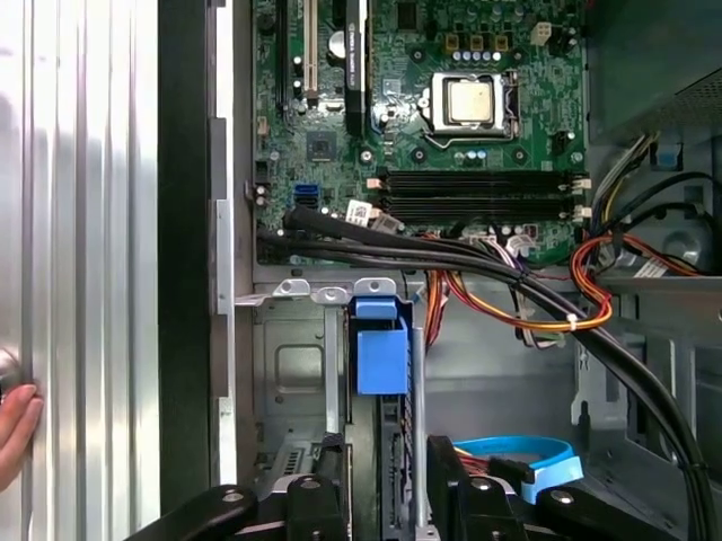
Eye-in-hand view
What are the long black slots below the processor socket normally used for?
Holding RAM modules

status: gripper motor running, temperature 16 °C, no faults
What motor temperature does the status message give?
16 °C

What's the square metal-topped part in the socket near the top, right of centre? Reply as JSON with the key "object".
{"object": "CPU"}

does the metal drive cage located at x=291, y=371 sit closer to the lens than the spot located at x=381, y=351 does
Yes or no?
no

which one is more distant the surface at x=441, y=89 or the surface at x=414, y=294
the surface at x=441, y=89

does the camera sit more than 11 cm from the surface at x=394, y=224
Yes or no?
yes

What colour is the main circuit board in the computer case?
The main circuit board is green.

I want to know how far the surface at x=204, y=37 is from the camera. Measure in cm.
roughly 16.7 cm

